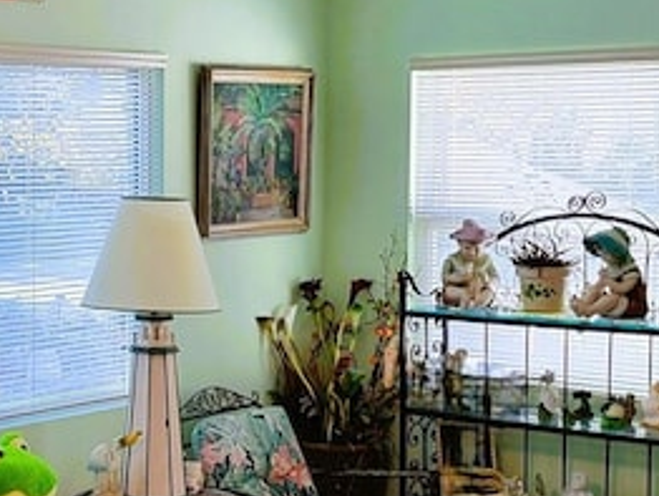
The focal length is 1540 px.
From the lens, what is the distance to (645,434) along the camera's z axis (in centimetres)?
479

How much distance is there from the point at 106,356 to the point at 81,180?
588 mm

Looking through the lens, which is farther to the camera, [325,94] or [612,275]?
[325,94]

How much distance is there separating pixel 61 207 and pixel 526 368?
1.69 m

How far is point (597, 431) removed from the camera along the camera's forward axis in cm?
486

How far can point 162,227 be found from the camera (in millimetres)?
4372

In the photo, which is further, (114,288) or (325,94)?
(325,94)

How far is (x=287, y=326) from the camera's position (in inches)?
220

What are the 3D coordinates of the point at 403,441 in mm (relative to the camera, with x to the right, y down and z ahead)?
(255, 669, 5304)

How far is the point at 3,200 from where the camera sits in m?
4.64

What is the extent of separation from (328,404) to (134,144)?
3.80 ft

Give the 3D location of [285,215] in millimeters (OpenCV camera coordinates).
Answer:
(-161, -118, 5586)

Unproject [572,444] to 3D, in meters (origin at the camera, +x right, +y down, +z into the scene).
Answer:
(0.82, 0.66, 5.20)

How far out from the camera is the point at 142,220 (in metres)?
4.37

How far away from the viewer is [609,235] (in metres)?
4.94

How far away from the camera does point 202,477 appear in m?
4.63

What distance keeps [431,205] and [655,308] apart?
953 mm

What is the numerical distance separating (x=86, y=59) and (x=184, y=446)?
49.6 inches

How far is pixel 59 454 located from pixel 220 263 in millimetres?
920

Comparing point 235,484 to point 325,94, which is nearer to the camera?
point 235,484

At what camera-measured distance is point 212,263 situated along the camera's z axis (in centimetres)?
529
